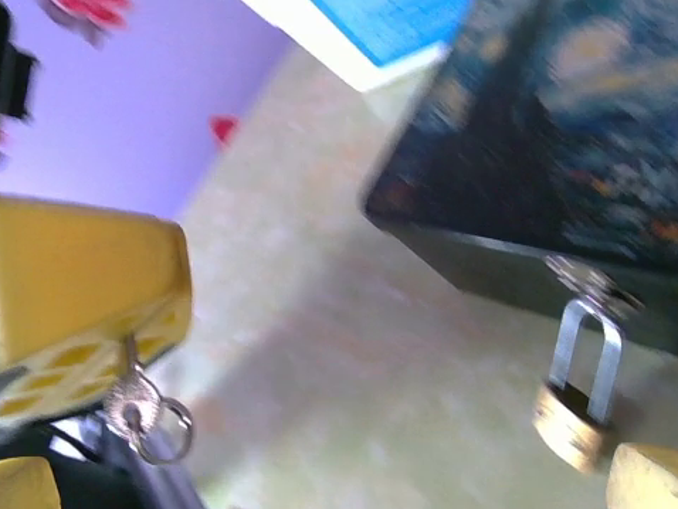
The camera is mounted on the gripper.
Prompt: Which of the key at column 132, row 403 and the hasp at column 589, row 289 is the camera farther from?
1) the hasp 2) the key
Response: 1) the hasp

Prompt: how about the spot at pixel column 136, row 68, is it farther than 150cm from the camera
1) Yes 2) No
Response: 2) No

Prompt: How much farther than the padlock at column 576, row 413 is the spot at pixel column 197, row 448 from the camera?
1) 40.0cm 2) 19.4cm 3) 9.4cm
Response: 2) 19.4cm

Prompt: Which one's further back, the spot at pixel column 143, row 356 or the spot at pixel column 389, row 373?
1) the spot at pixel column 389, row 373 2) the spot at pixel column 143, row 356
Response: 1) the spot at pixel column 389, row 373

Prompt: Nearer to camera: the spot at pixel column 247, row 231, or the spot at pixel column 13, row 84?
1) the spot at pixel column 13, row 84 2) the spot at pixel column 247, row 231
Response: 1) the spot at pixel column 13, row 84

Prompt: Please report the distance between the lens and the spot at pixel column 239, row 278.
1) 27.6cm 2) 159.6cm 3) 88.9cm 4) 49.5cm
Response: 4) 49.5cm

